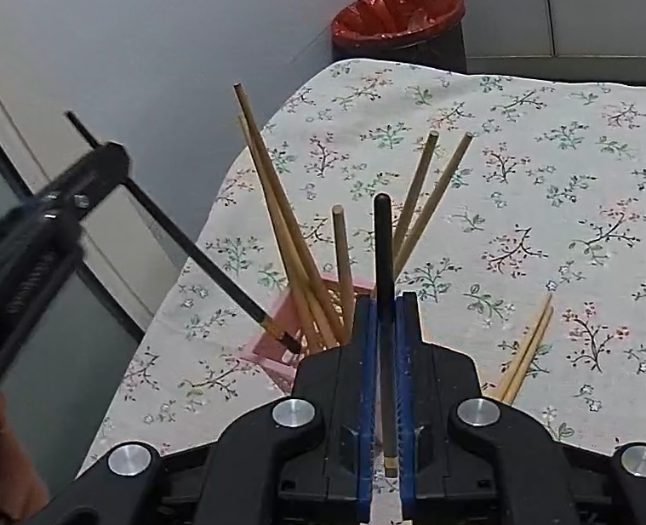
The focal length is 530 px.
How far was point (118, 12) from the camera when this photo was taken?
557mm

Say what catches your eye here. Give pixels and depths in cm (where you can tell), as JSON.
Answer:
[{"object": "red-lined bin", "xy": [398, 22]}, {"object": "pink lattice holder", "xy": [269, 350], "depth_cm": 33.2}, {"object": "floral tablecloth", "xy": [644, 237], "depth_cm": 37.6}]

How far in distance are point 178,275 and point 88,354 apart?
0.13 m

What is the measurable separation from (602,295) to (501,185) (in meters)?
0.16

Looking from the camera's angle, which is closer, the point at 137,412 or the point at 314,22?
the point at 137,412

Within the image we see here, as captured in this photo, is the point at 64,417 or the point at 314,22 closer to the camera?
the point at 64,417

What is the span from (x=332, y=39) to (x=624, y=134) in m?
0.66

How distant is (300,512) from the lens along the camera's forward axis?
71 millimetres

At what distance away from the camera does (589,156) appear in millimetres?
455

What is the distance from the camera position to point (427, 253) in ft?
1.48

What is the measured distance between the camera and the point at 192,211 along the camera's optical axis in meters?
0.73

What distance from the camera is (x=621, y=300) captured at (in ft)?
1.16

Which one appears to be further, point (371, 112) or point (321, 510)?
point (371, 112)

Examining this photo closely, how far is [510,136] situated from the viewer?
0.51m

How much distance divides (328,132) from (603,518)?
22.22 inches

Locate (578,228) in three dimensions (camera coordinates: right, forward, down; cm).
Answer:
(21.7, 41.0, -2.5)

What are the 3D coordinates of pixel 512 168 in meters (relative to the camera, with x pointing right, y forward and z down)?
(0.184, 0.482, -0.090)

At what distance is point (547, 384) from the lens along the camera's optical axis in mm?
337
